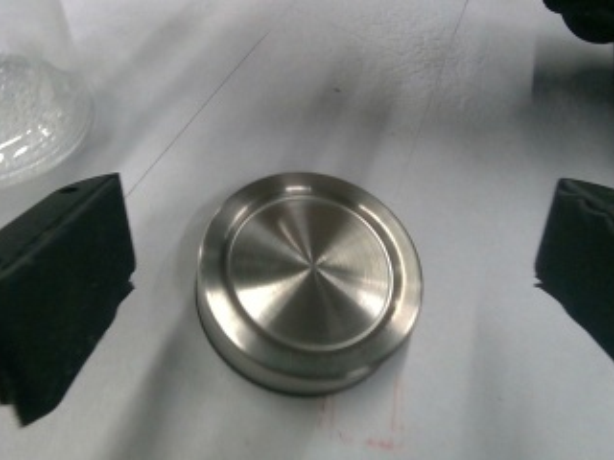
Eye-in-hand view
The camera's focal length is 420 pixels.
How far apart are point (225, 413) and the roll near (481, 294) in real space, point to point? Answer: No roll in view, so I can't say.
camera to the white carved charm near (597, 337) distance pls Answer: I don't see the white carved charm anywhere in the frame.
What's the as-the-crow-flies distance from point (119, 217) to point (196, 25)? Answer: 16.8 cm
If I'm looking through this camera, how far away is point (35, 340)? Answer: 6.0 cm
